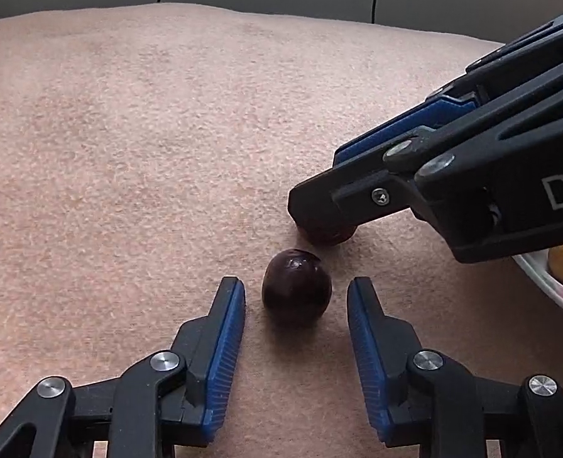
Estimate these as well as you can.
Prompt: does the camera sit more than 36 millimeters from pixel x=108, y=428
Yes or no?
Response: Yes.

Prompt: closest to cam between pixel x=161, y=164 and pixel x=9, y=311?
Response: Pixel x=9, y=311.

Prompt: whether pixel x=374, y=12 is farther from the viewer than pixel x=338, y=375
Yes or no?
Response: Yes.

Prompt: Which is nearer to the camera, would you say: pixel x=385, y=61 or pixel x=341, y=404?
Response: Pixel x=341, y=404.

